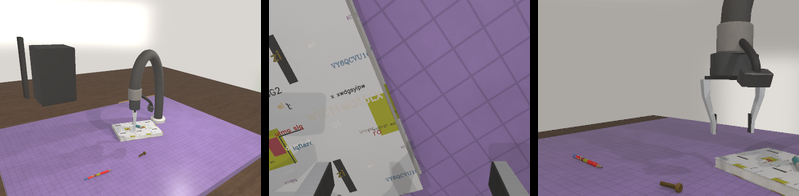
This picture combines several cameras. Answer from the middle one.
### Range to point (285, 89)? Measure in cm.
16.2 centimeters

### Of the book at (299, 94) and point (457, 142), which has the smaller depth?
The book at (299, 94)

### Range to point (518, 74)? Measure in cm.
17.4 centimeters

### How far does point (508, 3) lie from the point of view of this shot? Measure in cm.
15.7 centimeters

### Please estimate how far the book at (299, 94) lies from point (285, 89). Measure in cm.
0.9 centimeters

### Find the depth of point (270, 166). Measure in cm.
18.3 centimeters

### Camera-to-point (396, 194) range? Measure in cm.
19.0 centimeters

